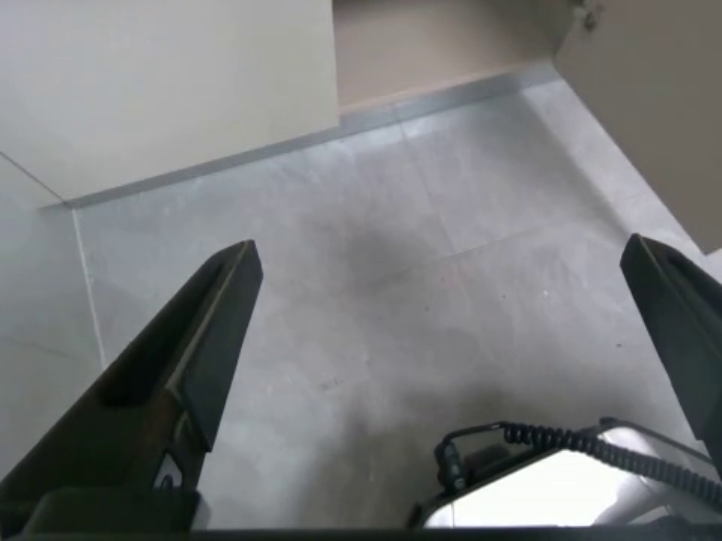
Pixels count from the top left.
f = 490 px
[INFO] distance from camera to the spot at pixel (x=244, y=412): 68 centimetres
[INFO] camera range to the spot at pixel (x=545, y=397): 71 centimetres
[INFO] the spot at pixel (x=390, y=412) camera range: 69 centimetres
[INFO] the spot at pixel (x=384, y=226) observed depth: 76 centimetres
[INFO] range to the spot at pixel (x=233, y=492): 66 centimetres
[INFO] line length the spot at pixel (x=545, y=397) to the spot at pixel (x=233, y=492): 46 centimetres
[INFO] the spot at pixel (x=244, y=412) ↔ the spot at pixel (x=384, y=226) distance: 34 centimetres
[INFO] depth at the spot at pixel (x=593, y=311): 74 centimetres
